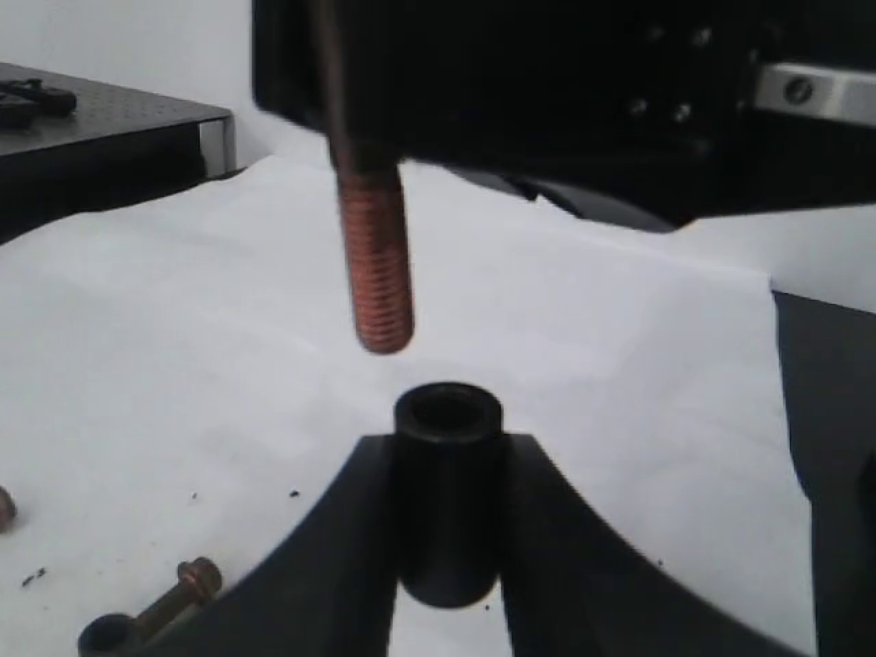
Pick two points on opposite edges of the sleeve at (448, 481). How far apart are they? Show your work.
Physical span: about 3.6 cm
Endpoints: (442, 608), (453, 382)
Span in pixels = sqrt((453 - 442)^2 + (608 - 382)^2) = 226 px
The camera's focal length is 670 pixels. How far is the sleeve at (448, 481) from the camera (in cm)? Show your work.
Distance = focal length * physical span / span in pixels = 670 * 3.6 / 226 = 10.7 cm
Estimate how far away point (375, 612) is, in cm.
8.9
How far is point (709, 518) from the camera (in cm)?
34.9
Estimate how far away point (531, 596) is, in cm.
8.6
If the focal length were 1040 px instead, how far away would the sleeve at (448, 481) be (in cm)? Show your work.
Distance = focal length * physical span / span in pixels = 1040 * 3.6 / 226 = 16.6 cm
